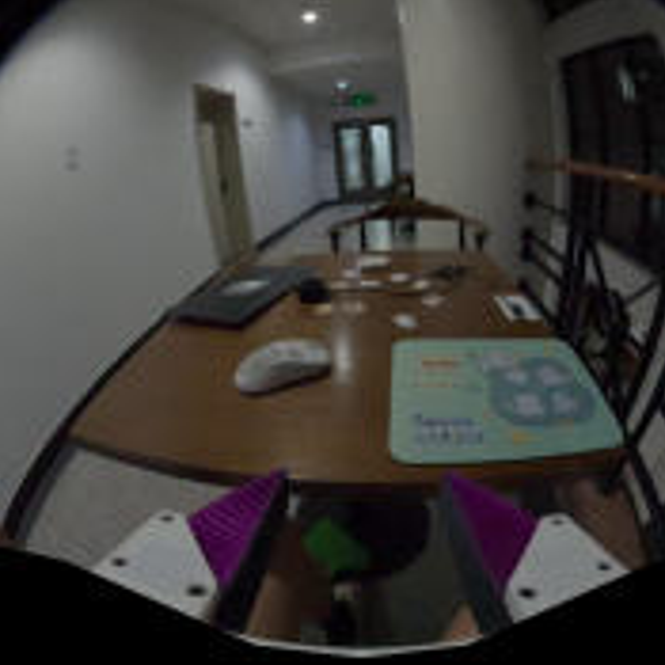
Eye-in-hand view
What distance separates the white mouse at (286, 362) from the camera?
398 mm

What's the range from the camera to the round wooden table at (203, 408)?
386 mm

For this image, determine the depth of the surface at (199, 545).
85 mm

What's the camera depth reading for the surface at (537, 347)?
406 mm

